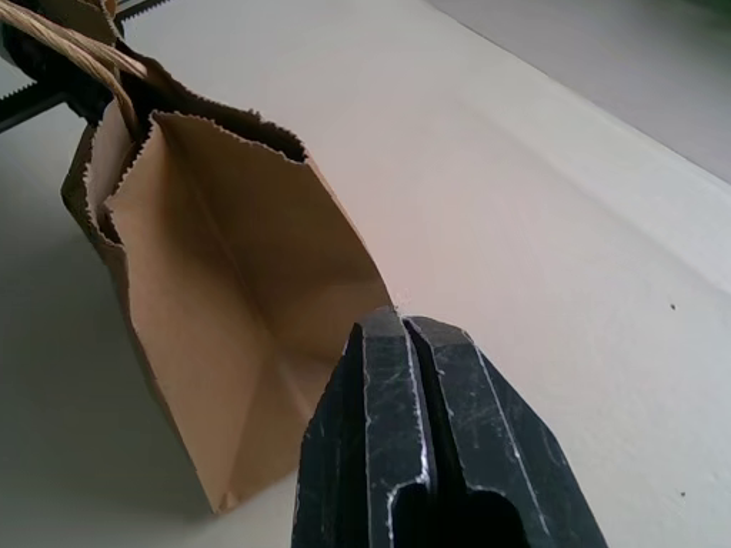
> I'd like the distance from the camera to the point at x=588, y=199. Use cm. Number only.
26.6
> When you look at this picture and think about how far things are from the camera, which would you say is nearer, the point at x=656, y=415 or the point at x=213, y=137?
point at x=213, y=137
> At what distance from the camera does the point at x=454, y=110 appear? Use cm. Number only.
31.4
